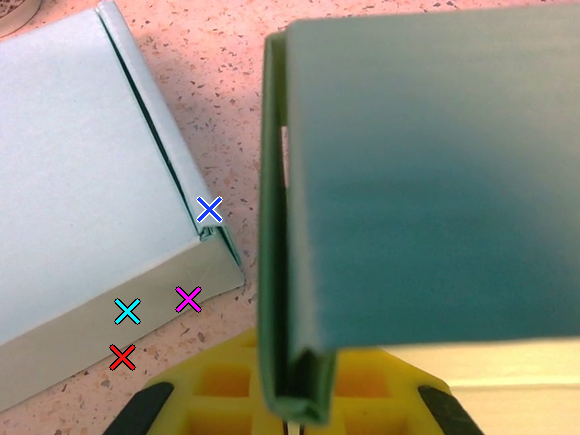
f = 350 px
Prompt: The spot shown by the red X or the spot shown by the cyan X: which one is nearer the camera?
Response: the spot shown by the cyan X

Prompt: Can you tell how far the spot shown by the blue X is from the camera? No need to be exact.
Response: roughly 9 cm

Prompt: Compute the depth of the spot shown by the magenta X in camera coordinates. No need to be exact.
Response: roughly 12 cm

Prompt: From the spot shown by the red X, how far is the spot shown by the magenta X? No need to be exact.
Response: roughly 3 cm

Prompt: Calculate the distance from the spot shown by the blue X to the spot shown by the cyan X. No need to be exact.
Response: roughly 4 cm

